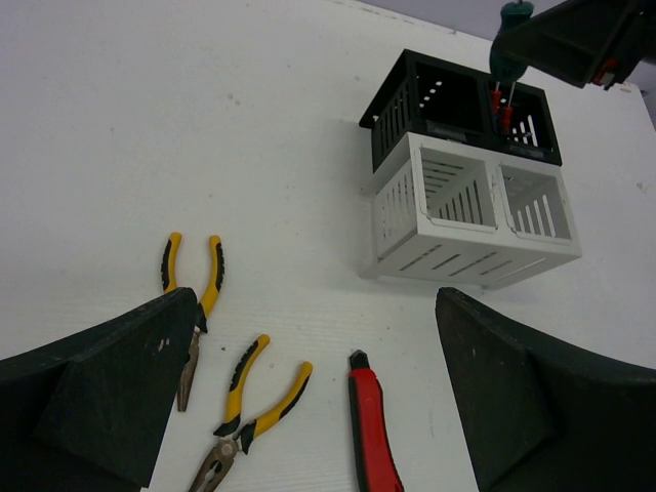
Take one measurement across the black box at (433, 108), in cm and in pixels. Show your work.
Real size ≈ 21.1 cm
Edges: (365, 111), (548, 105)
Size in pixels = √((548 − 365)² + (111 − 105)²) = 183 px
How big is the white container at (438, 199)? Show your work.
Real size ≈ 20.2 cm
Edges: (374, 203), (573, 222)
Size in pixels = √((573 − 374)² + (222 − 203)²) = 200 px
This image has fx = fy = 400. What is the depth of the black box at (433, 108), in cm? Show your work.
Depth = focal length × real size ÷ size in pixels = 400 × 21.1 ÷ 183 = 46.1 cm
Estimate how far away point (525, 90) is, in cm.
45.3
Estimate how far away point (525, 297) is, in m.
0.515
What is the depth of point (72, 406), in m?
0.079
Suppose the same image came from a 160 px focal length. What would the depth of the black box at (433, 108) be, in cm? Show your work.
Depth = focal length × real size ÷ size in pixels = 160 × 21.1 ÷ 183 = 18.4 cm
